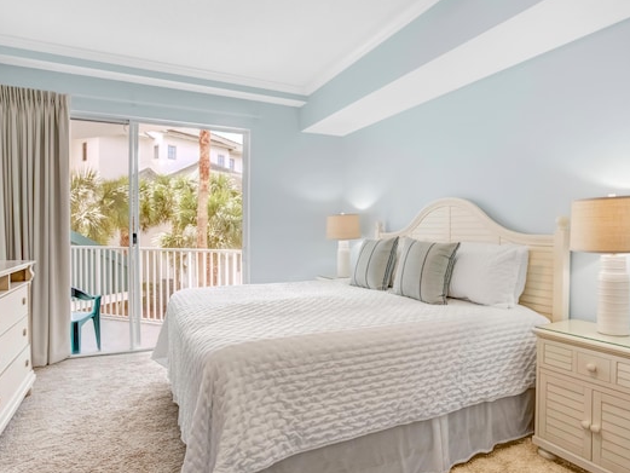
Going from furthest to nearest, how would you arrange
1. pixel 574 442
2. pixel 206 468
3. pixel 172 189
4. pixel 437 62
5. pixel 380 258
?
pixel 172 189 → pixel 380 258 → pixel 437 62 → pixel 574 442 → pixel 206 468

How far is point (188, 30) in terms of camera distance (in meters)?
3.10

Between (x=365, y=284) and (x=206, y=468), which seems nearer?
(x=206, y=468)

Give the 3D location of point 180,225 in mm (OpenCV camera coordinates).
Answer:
(-1578, -129, 4906)

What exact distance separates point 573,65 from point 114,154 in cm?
382

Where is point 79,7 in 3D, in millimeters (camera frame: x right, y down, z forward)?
(-1577, -1530, 2787)

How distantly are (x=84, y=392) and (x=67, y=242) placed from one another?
1.33 metres

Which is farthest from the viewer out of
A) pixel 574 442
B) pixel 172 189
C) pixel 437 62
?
pixel 172 189

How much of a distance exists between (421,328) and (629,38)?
1872 millimetres

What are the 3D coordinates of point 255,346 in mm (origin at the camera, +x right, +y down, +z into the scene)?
(-240, 447, 1693)

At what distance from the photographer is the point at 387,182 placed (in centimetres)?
412

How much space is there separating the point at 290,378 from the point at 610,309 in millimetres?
1545

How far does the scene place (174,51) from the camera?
3.47 m

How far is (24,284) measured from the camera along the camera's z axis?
273cm

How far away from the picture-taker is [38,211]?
350cm

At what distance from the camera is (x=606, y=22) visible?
2156 mm

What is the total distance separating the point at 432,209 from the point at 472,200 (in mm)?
372

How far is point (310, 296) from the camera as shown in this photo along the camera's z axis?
2828 millimetres

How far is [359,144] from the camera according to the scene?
4.59 metres

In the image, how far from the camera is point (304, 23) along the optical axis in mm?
2969

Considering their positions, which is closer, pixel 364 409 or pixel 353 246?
pixel 364 409

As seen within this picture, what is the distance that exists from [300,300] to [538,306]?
4.94 ft

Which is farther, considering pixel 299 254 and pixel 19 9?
pixel 299 254
